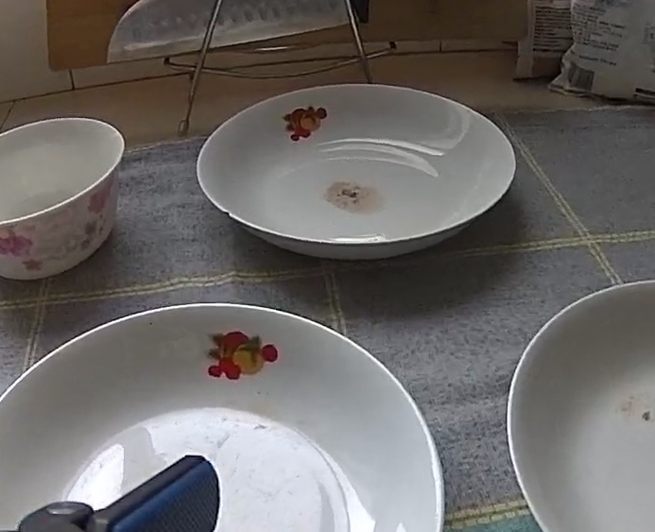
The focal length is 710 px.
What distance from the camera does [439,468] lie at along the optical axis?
0.756 feet

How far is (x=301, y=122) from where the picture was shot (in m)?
0.47

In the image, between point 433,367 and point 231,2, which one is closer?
point 433,367

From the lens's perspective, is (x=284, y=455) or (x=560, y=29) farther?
(x=560, y=29)

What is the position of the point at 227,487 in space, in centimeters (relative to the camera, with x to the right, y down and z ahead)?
(-4.0, 8.4, 26.1)

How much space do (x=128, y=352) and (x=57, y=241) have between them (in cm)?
9.1

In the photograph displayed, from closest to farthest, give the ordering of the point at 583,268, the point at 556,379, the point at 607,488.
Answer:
the point at 607,488, the point at 556,379, the point at 583,268

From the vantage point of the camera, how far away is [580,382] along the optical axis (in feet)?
0.92

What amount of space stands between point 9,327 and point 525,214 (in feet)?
0.98

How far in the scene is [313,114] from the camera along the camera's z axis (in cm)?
46.9

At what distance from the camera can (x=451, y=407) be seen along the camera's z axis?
29.2 centimetres

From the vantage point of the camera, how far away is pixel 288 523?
24.6 cm

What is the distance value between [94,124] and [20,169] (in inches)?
2.15

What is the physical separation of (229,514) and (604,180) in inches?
12.67

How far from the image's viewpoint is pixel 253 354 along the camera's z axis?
296 mm

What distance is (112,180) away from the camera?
0.36 meters

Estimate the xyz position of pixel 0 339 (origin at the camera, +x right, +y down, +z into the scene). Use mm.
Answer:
(-172, 36, 337)

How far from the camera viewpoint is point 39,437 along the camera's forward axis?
264 mm

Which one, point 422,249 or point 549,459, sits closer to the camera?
point 549,459

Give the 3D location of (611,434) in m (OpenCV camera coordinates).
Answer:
(0.116, 0.070, 0.269)

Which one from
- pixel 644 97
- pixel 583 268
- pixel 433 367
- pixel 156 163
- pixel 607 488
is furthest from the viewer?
pixel 644 97

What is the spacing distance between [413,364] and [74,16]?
35.1 centimetres

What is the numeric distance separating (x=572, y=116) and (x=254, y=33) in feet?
0.80
